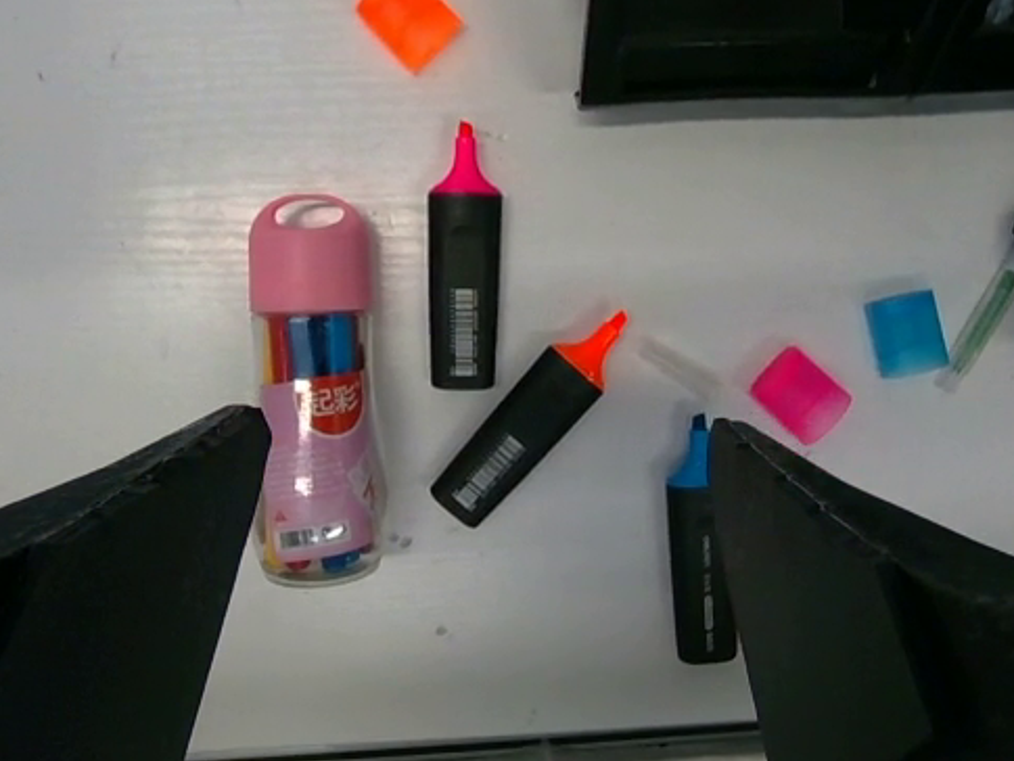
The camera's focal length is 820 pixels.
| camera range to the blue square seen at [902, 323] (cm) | 31.7 |
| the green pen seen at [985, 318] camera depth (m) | 0.329 |
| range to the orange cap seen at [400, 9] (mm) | 297 |
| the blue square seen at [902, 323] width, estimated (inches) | 1.1 |
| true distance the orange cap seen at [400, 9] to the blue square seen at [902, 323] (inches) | 8.8 |
